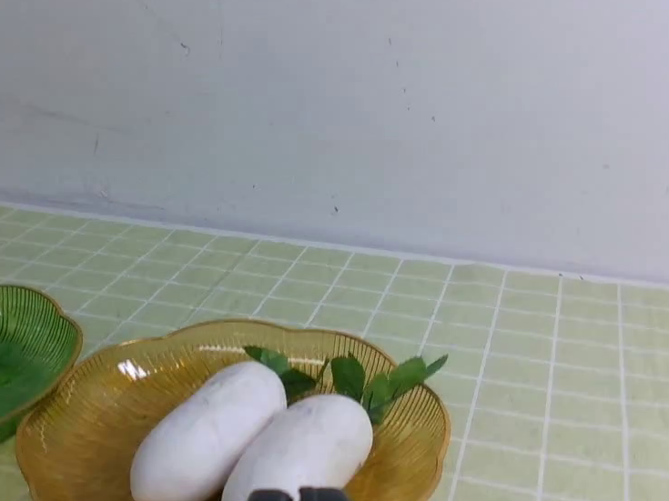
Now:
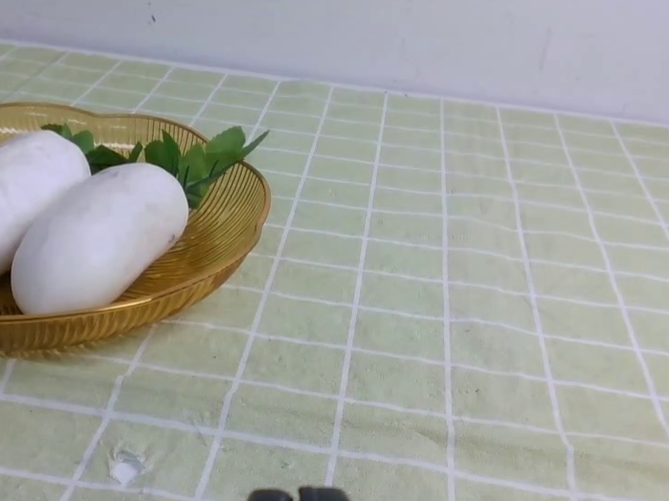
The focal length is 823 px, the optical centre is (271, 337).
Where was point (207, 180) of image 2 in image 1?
[389, 401]
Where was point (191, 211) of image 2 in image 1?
[375, 429]
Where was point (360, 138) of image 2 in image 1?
[535, 332]
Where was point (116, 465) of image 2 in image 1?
out of view
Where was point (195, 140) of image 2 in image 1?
[377, 358]
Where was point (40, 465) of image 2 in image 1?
out of view
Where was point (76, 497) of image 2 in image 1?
out of view
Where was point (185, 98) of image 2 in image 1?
[364, 289]
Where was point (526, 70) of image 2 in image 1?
out of view
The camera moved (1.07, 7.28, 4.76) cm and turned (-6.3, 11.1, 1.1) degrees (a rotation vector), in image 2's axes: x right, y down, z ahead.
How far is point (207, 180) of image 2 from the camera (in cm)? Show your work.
In image 1: (389, 401)
Lens distortion: small
With the camera's turn undone = (389, 401) rotated by (6.3, -11.1, -1.1) degrees = (229, 309)
Shift in y = 309 - 180 = 129 px
Pixels from centre = 309 - 337 = -28 px
Depth = (focal length * move down - pixels from centre * move ahead) / shift = (823 * 7.28 - (-28) * 4.76) / 129 = (5991.44 - (-133.28)) / 129 = 6124.72 / 129 = 47.5 cm
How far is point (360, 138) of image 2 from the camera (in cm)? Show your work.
In image 1: (535, 332)
Lens distortion: small
With the camera's turn undone = (535, 332) rotated by (6.3, -11.1, -1.1) degrees = (368, 239)
Shift in y = 239 - 138 = 101 px
Pixels from centre = 239 - 337 = -98 px
Depth = (focal length * move down - pixels from centre * move ahead) / shift = (823 * 7.28 - (-98) * 4.76) / 101 = (5991.44 - (-466.48)) / 101 = 6457.92 / 101 = 63.9 cm
